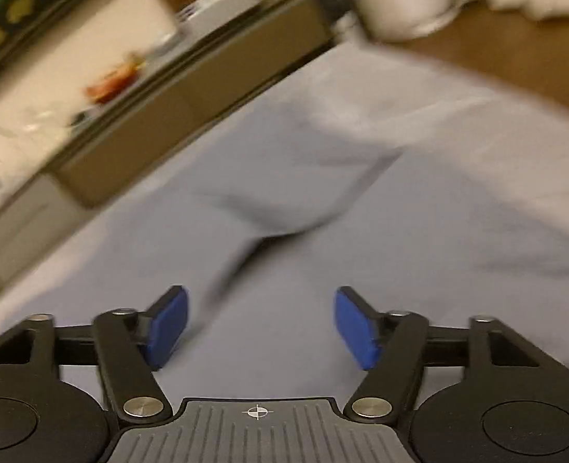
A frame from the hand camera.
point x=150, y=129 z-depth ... 4.3 feet
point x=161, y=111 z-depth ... 4.3 feet
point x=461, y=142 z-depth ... 0.9 feet
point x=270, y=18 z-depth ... 4.1 feet
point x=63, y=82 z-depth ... 4.6 feet
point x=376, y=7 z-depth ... 5.0 feet
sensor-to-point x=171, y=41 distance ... 4.2 feet
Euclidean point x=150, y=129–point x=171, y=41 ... 1.1 feet
